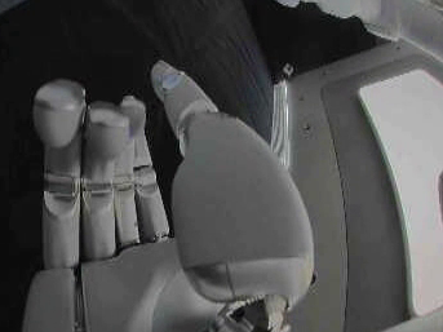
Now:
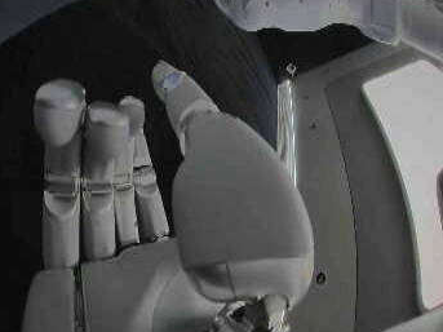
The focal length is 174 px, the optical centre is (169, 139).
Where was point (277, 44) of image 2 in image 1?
[275, 44]
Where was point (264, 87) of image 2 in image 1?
[261, 87]
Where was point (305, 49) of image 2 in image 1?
[303, 52]
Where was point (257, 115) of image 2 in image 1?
[254, 115]
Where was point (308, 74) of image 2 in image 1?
[304, 76]
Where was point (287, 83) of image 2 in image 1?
[283, 83]
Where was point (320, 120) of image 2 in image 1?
[316, 123]
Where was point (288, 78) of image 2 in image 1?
[285, 78]
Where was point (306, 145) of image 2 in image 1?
[301, 146]
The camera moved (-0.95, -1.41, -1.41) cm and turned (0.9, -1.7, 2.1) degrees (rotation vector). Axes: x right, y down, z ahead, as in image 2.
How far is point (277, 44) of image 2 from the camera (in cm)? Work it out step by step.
Same point in image 1: (275, 44)
Lens distortion: too large to triangulate
Depth ≈ 224.7 cm
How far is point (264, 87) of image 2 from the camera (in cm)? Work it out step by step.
Same point in image 1: (261, 87)
Lens distortion: too large to triangulate
Depth ≈ 196.8 cm
